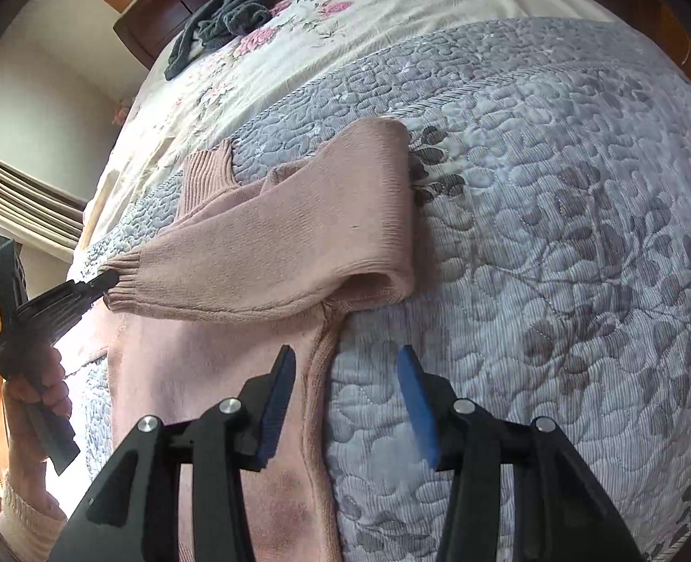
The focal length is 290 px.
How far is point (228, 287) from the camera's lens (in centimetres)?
21.8

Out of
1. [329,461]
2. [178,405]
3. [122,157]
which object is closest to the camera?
[329,461]

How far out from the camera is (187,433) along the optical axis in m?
0.07

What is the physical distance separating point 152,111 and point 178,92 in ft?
0.56

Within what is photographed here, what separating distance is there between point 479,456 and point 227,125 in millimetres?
536

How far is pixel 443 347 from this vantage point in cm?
16.2

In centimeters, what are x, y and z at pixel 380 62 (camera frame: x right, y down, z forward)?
(4.4, -28.2, 28.5)

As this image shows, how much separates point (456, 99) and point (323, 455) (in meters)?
0.32

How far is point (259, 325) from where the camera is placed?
0.794 feet

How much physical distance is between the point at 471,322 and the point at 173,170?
58.6 cm

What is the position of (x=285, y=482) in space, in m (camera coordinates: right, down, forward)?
(-0.049, 0.162, 0.183)

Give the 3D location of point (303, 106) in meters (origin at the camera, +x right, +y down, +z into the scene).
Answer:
(-0.057, -0.239, 0.333)

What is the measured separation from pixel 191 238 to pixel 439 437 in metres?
0.25

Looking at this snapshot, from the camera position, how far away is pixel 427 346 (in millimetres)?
166

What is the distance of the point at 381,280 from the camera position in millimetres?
180

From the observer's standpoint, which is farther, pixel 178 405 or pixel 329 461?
pixel 178 405

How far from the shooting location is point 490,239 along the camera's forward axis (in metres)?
0.17

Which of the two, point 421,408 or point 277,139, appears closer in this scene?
point 421,408

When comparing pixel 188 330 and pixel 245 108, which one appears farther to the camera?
pixel 245 108

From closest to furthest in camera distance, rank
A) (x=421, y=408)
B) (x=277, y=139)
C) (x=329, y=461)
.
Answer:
(x=421, y=408), (x=329, y=461), (x=277, y=139)

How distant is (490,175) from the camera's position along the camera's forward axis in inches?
7.05

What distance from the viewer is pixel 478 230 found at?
0.572ft

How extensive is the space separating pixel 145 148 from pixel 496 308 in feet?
2.97
